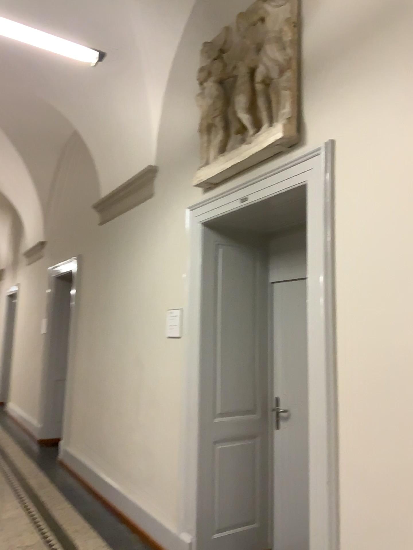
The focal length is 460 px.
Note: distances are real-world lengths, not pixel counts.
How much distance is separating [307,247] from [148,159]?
217 centimetres

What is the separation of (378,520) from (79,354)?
3.30 meters

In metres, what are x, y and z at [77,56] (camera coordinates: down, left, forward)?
(-1.07, 0.64, 2.30)

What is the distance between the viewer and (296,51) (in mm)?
2537

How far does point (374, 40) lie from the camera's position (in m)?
2.13

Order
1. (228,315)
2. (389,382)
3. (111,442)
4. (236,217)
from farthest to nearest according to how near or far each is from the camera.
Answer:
(111,442), (228,315), (236,217), (389,382)

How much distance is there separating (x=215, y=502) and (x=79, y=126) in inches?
153

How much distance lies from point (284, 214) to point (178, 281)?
96 centimetres

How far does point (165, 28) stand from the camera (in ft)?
12.5

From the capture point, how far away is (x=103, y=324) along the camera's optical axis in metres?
4.67

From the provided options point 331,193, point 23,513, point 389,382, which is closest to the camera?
point 389,382

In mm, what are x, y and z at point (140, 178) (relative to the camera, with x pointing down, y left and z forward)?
(-802, 581, 4051)

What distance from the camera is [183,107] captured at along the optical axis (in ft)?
12.4

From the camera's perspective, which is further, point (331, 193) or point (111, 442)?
point (111, 442)

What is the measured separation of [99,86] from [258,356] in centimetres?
303

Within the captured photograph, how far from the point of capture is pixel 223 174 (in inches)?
119

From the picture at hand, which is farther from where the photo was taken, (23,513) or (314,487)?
(23,513)

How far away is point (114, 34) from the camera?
391 cm

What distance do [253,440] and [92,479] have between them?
187cm

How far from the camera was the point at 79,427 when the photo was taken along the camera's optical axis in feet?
14.6

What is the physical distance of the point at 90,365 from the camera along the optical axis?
14.7 ft

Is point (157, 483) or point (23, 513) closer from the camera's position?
point (157, 483)

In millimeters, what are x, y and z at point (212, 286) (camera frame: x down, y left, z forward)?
(119, -52, 3275)
